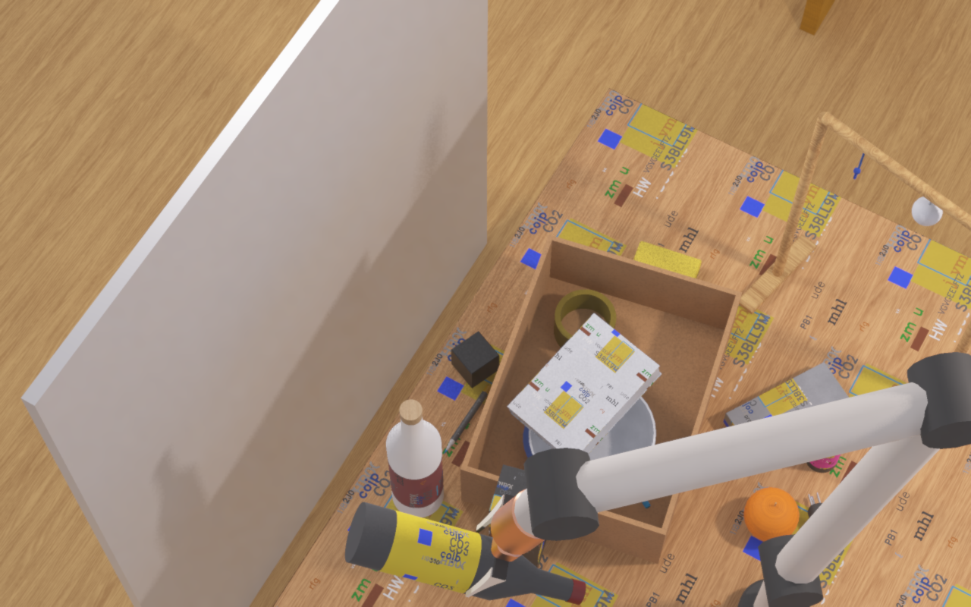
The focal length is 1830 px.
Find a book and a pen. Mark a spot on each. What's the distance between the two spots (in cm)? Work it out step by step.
Book: pixel (585, 388), depth ~ 262.4 cm
Pen: pixel (469, 416), depth ~ 272.9 cm
Gap in the image plane ~ 17.4 cm
Depth gap = 272.9 - 262.4 = 10.5 cm
Distance = sqrt(gap in the image plane**2 + depth gap**2) = sqrt(17.4**2 + 10.5**2) = 20.3 cm
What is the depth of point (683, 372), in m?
2.770
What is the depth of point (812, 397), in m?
2.718
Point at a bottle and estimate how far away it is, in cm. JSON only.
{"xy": [444, 556], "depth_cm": 221.8}
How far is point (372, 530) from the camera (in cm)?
219.6
